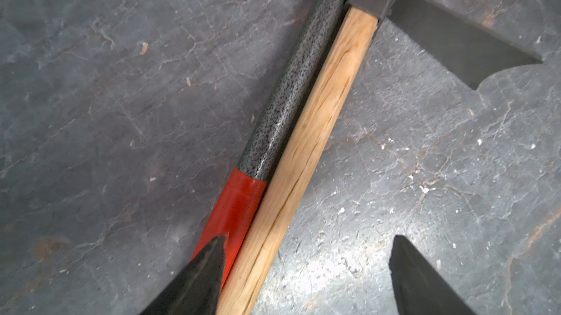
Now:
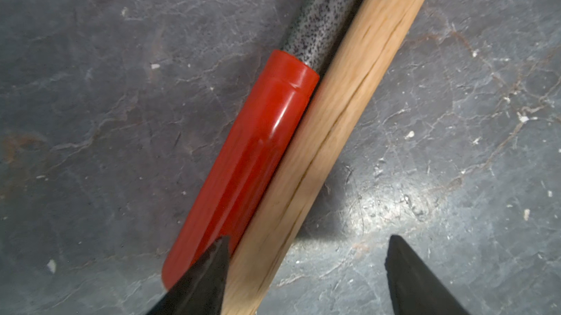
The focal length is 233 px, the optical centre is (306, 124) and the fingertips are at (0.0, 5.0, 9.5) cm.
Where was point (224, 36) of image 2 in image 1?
[202, 153]
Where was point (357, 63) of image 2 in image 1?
[290, 173]
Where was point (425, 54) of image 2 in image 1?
[346, 151]
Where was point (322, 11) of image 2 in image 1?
[264, 143]
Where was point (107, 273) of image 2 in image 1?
out of view
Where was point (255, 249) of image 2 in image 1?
out of view
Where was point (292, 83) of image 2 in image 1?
[246, 192]
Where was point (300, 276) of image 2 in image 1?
out of view
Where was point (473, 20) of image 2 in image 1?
[379, 124]
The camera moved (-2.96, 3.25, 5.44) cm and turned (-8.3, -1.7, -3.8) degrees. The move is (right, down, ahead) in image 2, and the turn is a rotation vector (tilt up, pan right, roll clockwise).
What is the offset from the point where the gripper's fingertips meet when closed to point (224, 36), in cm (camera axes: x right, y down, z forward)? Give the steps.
Same point in image 1: (202, 153)
Lens distortion: small, but non-square pixels can throw off triangulation
Depth ≈ 11.9 cm
Right of the camera ≈ -4.2 cm
Down from the camera ≈ -4.2 cm
From the fingertips = (right, down, depth) - fingertips = (-4.2, -4.2, 11.9) - (0.0, 5.0, 9.5) = (-4.2, -9.2, 2.4) cm
If I closed now, would that point be between the fingertips? no
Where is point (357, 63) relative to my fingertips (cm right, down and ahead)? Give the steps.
Same point in image 1: (290, 173)
Lens distortion: small, but non-square pixels can throw off triangulation
Depth ≈ 10.4 cm
Right of the camera ≈ 2.3 cm
Down from the camera ≈ -2.5 cm
From the fingertips = (right, down, depth) - fingertips = (2.3, -2.5, 10.4) - (0.0, 5.0, 9.5) = (2.3, -7.5, 0.9) cm
If I closed now, would that point be between the fingertips? no
